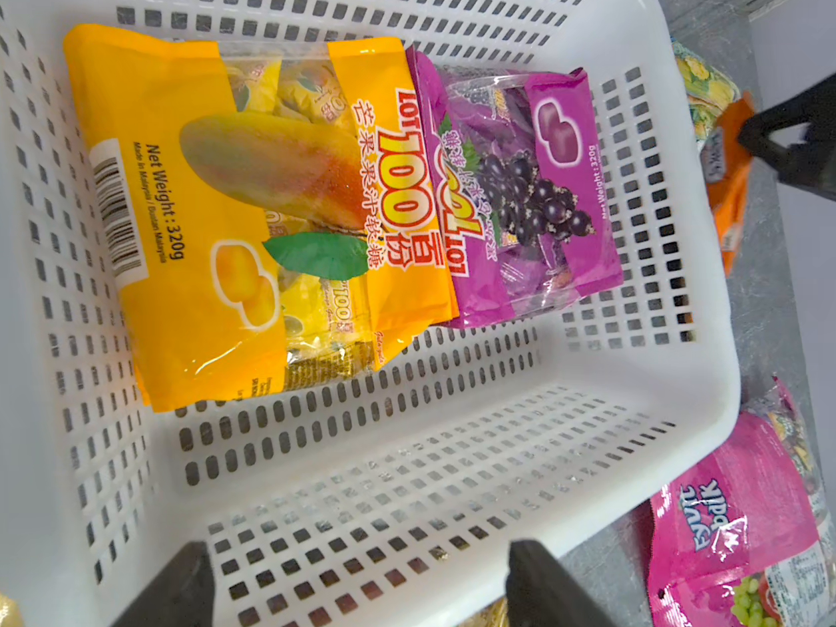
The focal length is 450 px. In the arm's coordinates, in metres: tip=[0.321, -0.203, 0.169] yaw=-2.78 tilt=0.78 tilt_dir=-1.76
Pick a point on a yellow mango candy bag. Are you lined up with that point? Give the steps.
Yellow mango candy bag: pixel (196, 206)
Going straight down, the gripper lands at: (218, 467)
Gap right in the picture ≈ -0.027 m
Gap up in the picture ≈ 0.099 m
Picture right, in the arm's axes = (cos(yaw), sin(yaw)) = (cos(-2.78), sin(-2.78)) = (-0.935, -0.354)
Picture up, in the arm's axes = (-sin(yaw), cos(yaw)) = (0.354, -0.935)
Move = gap right * picture right + gap up * picture up = -0.027 * (-0.935, -0.354) + 0.099 * (0.354, -0.935) = (0.060, -0.083) m
Target = tip + move = (0.321, -0.203) + (0.060, -0.083) = (0.381, -0.286) m
Distance to move = sqrt(0.060^2 + (-0.083)^2) = 0.102 m
Lined up (within 0.02 m)? 0.102 >= 0.02, so no
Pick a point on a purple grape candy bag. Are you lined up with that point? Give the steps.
Purple grape candy bag: pixel (541, 193)
Going straight down, the gripper lands at: (218, 467)
Gap right in the picture ≈ 0.163 m
Gap up in the picture ≈ 0.142 m
Picture right, in the arm's axes = (cos(yaw), sin(yaw)) = (cos(-2.78), sin(-2.78)) = (-0.935, -0.354)
Picture up, in the arm's axes = (-sin(yaw), cos(yaw)) = (0.354, -0.935)
Move = gap right * picture right + gap up * picture up = 0.163 * (-0.935, -0.354) + 0.142 * (0.354, -0.935) = (-0.102, -0.190) m
Target = tip + move = (0.321, -0.203) + (-0.102, -0.190) = (0.219, -0.393) m
Distance to move = sqrt((-0.102)^2 + (-0.190)^2) = 0.216 m
Lined up (within 0.02 m)? 0.216 >= 0.02, so no
